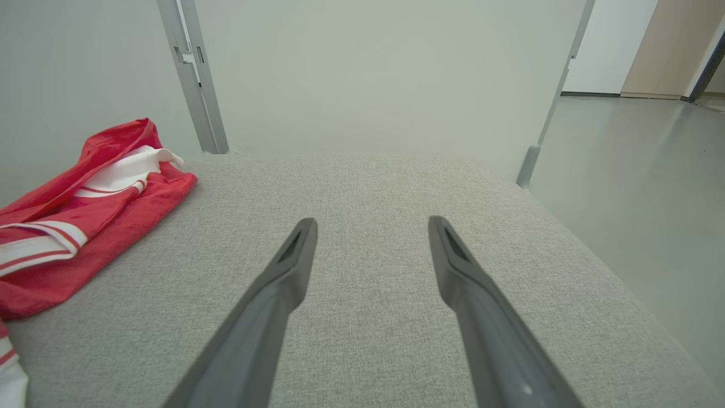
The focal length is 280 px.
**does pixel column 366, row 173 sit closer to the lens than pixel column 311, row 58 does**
yes

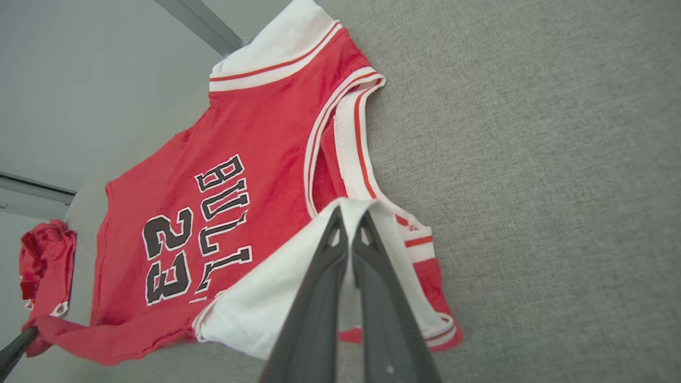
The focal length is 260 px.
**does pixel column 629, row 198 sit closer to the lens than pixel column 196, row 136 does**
yes

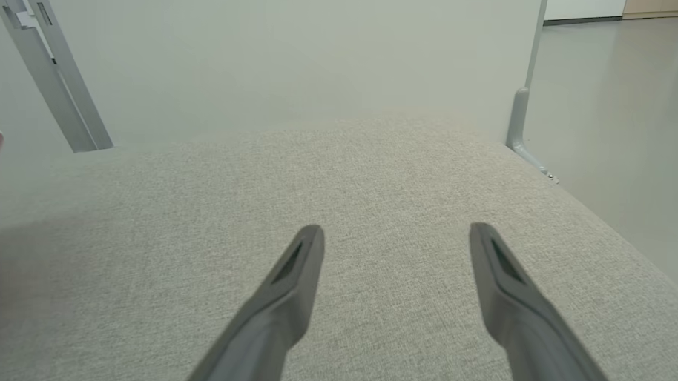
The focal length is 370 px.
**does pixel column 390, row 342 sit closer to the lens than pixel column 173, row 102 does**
yes

